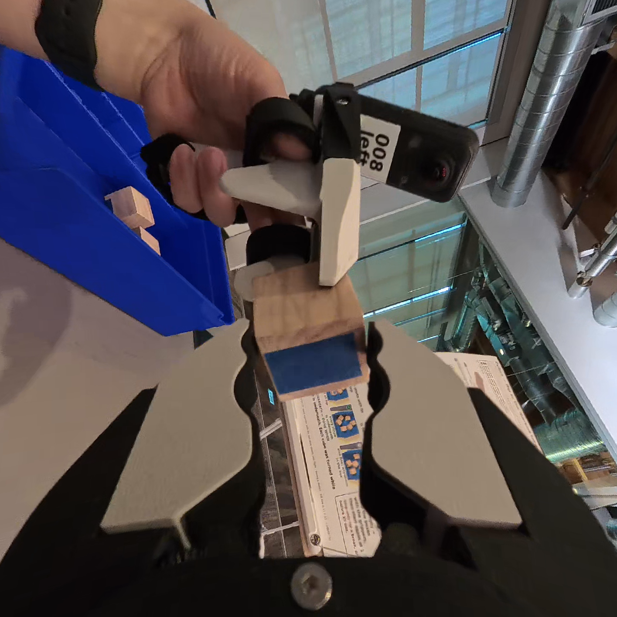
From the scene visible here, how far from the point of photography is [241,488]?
0.222ft

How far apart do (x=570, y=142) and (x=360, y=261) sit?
92.68 inches

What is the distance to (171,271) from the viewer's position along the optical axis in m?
0.372

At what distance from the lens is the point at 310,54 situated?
9.017 feet

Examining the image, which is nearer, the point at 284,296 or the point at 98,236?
the point at 284,296

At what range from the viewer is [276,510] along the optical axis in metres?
2.586

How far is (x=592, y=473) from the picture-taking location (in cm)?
336.2

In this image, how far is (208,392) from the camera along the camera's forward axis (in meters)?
0.091

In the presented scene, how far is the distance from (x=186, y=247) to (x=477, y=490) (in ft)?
1.880

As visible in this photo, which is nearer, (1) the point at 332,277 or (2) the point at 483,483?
(2) the point at 483,483

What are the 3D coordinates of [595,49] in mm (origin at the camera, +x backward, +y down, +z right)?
(-2453, -1685, 1897)

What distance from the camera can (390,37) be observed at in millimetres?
2767

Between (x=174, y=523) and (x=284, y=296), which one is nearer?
(x=174, y=523)

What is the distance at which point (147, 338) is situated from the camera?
460mm

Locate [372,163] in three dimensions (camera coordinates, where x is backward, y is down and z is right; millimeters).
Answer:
(-247, -96, 43)

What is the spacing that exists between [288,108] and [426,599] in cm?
18.3

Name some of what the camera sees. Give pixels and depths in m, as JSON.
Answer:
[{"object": "bin", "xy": [79, 248], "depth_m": 0.332}, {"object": "printed instruction sheet", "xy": [332, 479], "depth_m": 0.446}]
